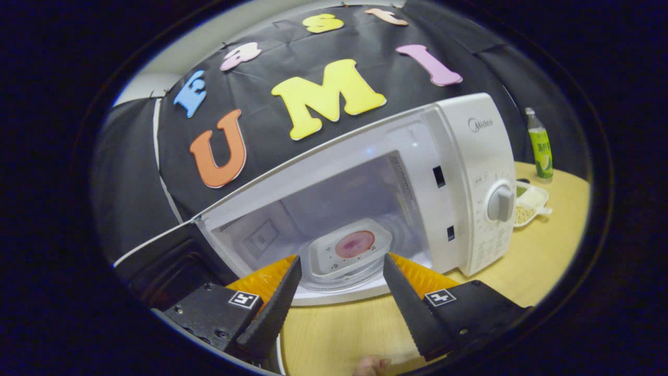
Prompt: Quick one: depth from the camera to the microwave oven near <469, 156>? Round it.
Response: 11 centimetres

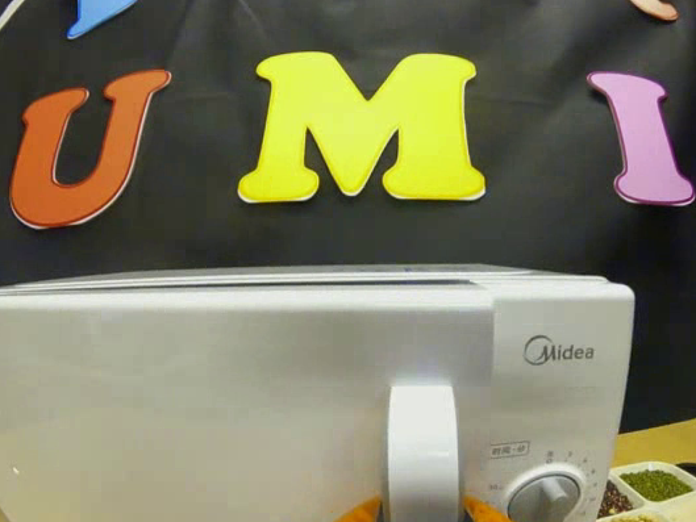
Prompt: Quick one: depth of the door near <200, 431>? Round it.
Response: 14 centimetres

